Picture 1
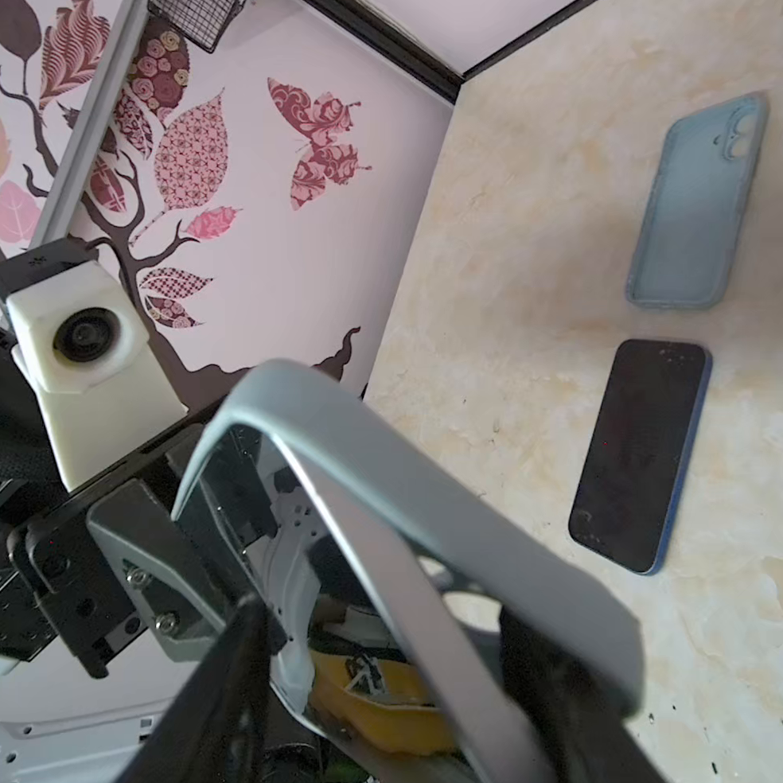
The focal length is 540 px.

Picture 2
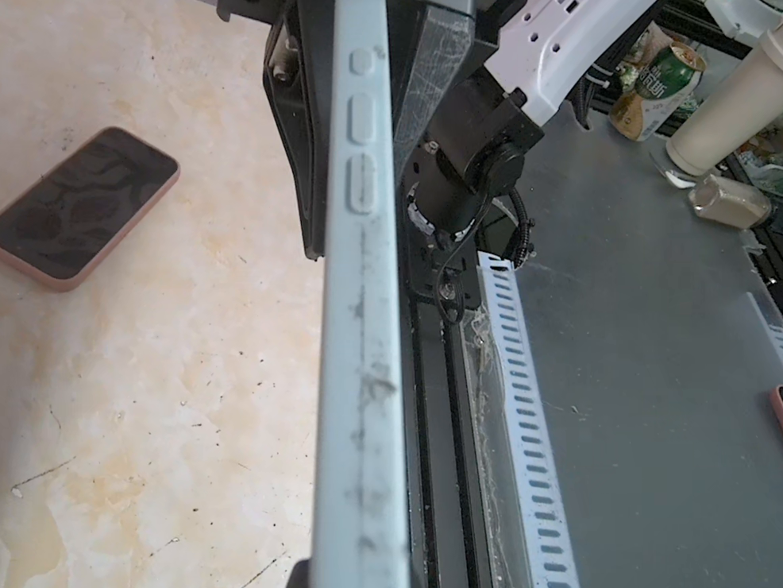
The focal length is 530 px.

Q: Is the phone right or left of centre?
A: Left
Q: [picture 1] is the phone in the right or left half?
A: Right
